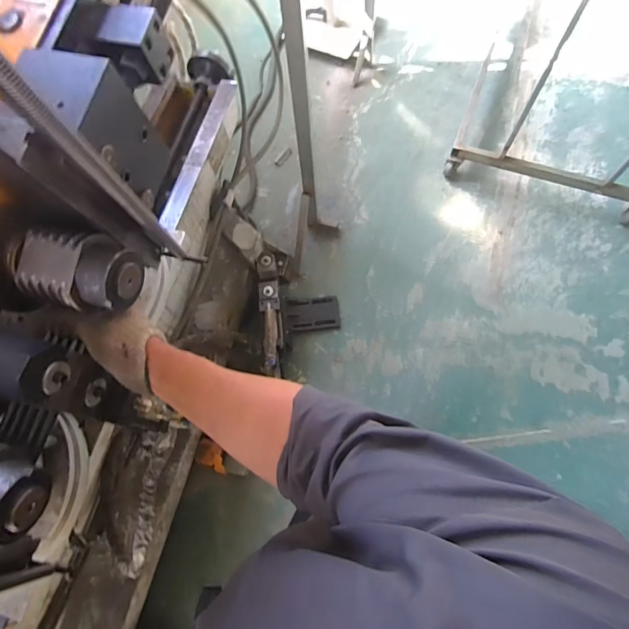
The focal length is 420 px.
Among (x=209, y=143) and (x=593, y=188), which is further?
(x=593, y=188)

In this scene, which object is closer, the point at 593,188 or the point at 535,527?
the point at 535,527

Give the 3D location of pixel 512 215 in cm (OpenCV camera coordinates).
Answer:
(82.5, -41.3, 175.0)

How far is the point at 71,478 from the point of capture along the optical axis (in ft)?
2.787

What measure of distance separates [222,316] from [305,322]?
1.099 ft

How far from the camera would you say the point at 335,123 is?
6.435 ft

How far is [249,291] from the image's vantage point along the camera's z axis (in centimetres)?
153.9

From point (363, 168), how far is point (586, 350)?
3.739 ft

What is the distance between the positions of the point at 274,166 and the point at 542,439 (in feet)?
5.075

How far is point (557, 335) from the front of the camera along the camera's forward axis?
5.054ft

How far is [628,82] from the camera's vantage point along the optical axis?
6.141 ft

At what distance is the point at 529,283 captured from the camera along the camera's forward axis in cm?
163.8

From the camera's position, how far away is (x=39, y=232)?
1.453 ft

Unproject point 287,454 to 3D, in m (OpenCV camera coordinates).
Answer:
(-0.026, 0.134, 0.402)

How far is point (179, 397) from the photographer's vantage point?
45.6 cm

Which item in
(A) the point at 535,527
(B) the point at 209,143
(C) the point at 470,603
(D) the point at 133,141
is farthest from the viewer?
(B) the point at 209,143

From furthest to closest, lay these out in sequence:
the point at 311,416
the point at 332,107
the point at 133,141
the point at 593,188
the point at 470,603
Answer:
the point at 332,107
the point at 593,188
the point at 133,141
the point at 311,416
the point at 470,603

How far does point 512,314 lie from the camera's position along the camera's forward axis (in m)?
1.591

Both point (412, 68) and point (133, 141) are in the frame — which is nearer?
point (133, 141)

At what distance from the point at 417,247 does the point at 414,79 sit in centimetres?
94.4

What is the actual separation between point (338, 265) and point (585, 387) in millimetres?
1007

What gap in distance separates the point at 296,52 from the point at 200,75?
41.9 centimetres

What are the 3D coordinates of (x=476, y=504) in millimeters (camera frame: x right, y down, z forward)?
(100, 118, 260)
